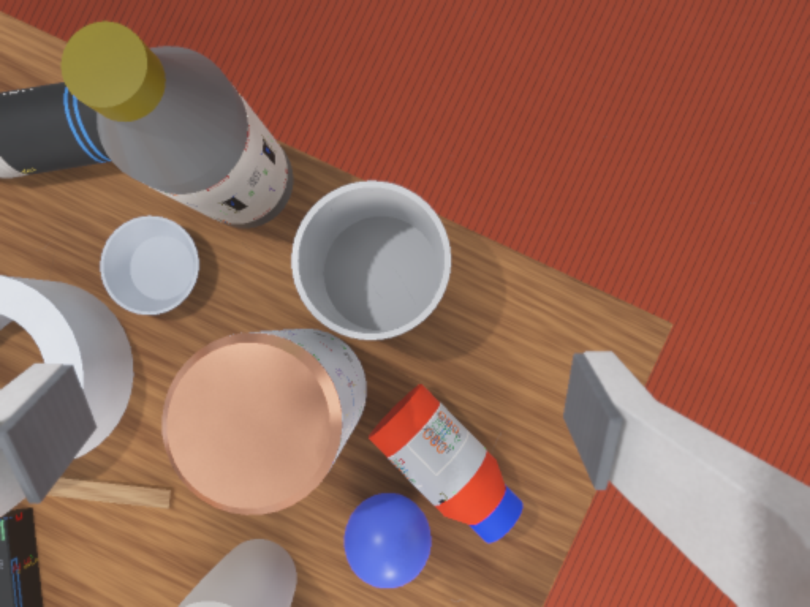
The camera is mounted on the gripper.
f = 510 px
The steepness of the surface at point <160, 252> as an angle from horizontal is 0 deg.
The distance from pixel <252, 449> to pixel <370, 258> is 14.2 centimeters.
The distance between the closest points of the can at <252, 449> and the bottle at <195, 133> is 6.8 centimeters.
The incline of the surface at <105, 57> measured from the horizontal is 0 deg.
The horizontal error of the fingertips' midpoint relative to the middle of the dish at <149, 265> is 14.5 centimeters.
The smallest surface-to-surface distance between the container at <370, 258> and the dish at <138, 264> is 6.9 centimeters.
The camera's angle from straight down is 2 deg.
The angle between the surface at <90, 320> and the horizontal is 90 deg.
